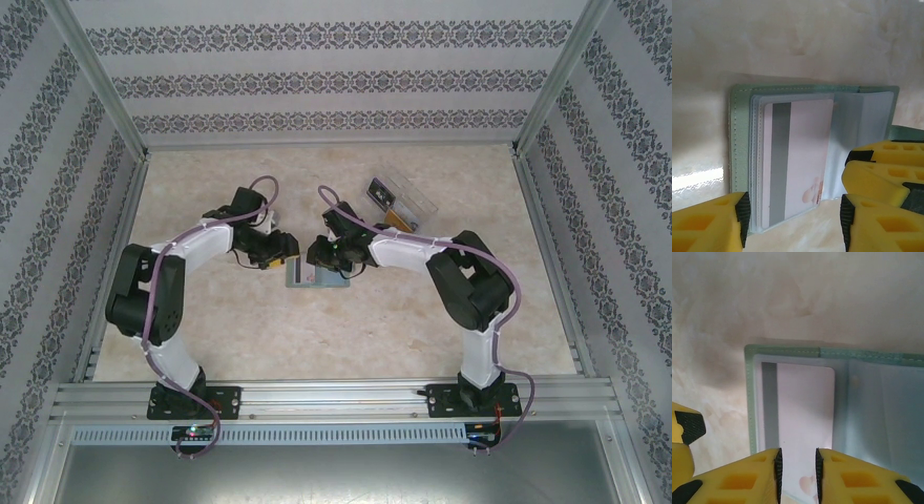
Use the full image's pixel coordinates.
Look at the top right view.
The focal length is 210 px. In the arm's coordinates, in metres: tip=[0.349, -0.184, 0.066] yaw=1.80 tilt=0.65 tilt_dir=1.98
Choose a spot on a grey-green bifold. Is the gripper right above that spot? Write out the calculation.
Grey-green bifold: pixel (739, 136)
Spot straight below the gripper: (754, 165)
Error right in the image: about -0.006 m
Error up in the image: about 0.018 m
Image right, in the arm's axes = (cos(yaw), sin(yaw)) = (cos(1.80), sin(1.80)) = (-0.227, 0.974)
Image up, in the arm's axes = (-sin(yaw), cos(yaw)) = (-0.974, -0.227)
Move = error right * image right + error up * image up = -0.006 * (-0.227, 0.974) + 0.018 * (-0.974, -0.227) = (-0.016, -0.010) m
Goal = tip + move = (0.349, -0.184) + (-0.016, -0.010) = (0.333, -0.194) m
Length of the move = sqrt((-0.016)^2 + (-0.010)^2) = 0.019 m
Lined up (within 0.02 m)? 0.019 < 0.02, so yes
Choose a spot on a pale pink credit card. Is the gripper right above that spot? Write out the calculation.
Pale pink credit card: pixel (802, 157)
Spot straight below the gripper: (754, 165)
Error right in the image: about 0.035 m
Error up in the image: about -0.004 m
Image right, in the arm's axes = (cos(yaw), sin(yaw)) = (cos(1.80), sin(1.80)) = (-0.227, 0.974)
Image up, in the arm's axes = (-sin(yaw), cos(yaw)) = (-0.974, -0.227)
Move = error right * image right + error up * image up = 0.035 * (-0.227, 0.974) + (-0.004) * (-0.974, -0.227) = (-0.004, 0.035) m
Goal = tip + move = (0.349, -0.184) + (-0.004, 0.035) = (0.345, -0.149) m
Length of the move = sqrt((-0.004)^2 + 0.035^2) = 0.035 m
Lined up (within 0.02 m)? 0.035 >= 0.02, so no
